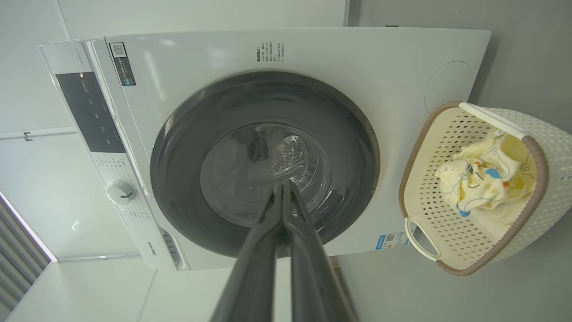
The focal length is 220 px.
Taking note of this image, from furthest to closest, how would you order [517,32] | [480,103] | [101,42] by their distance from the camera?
[480,103] > [517,32] > [101,42]

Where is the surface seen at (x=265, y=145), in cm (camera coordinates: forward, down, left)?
(49.8, -3.5, 4.6)

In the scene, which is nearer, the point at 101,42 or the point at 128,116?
the point at 101,42

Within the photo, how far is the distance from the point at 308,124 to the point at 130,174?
37.6 centimetres

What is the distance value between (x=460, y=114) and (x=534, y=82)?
0.127 meters

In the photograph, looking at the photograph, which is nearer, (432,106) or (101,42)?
(101,42)

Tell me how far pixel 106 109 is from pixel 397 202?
0.670 m

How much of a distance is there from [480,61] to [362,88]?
239 millimetres

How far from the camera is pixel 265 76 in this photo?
0.348m

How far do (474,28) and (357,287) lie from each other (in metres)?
1.251

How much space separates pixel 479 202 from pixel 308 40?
1.236 feet

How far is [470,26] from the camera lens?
1.553ft

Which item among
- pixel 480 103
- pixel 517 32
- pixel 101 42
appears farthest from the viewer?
pixel 480 103

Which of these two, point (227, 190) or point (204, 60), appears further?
point (227, 190)

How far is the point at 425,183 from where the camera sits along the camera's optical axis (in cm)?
51.6

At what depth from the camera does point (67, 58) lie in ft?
1.113

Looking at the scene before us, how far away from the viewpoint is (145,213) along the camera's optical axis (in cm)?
50.3

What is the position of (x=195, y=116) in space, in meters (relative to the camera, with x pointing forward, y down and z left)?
(0.377, -0.076, 0.153)

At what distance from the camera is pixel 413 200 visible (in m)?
0.528

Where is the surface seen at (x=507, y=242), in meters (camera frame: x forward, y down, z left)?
(0.304, 0.114, -0.314)

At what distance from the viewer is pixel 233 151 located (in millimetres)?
485

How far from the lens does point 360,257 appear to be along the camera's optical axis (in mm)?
1168

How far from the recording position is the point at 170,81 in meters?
0.375
